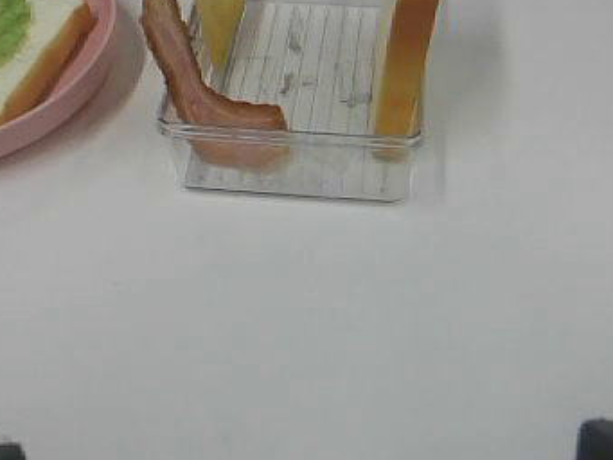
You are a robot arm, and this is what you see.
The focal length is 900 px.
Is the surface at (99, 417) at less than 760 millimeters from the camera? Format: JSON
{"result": true}
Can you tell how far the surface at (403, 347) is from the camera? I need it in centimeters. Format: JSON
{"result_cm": 40.9}
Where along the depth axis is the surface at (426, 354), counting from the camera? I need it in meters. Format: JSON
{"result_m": 0.406}
